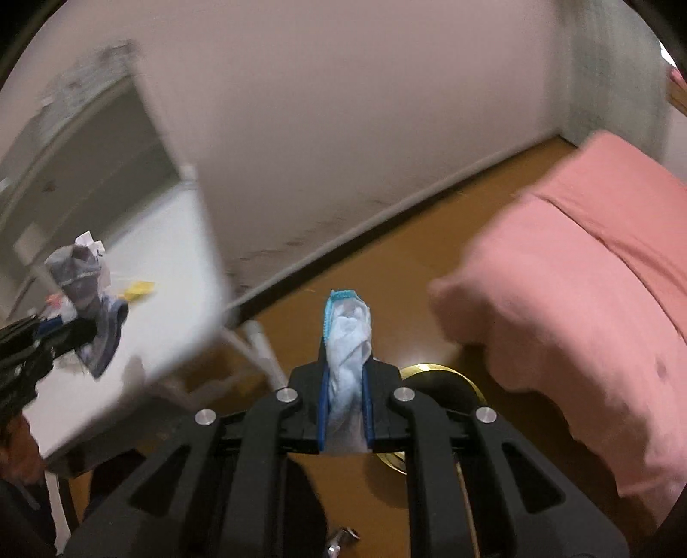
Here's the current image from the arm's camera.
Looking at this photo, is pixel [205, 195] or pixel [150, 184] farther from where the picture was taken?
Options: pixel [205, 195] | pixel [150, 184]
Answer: pixel [205, 195]
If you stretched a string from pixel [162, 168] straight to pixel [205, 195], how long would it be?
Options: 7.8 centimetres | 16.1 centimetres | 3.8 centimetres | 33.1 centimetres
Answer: 16.1 centimetres
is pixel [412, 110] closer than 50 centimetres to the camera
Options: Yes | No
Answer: No
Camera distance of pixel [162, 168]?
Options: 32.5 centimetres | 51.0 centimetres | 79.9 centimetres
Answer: 51.0 centimetres
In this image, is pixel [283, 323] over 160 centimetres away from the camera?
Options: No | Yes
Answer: No
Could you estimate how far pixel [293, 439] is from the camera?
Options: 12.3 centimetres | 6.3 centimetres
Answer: 6.3 centimetres
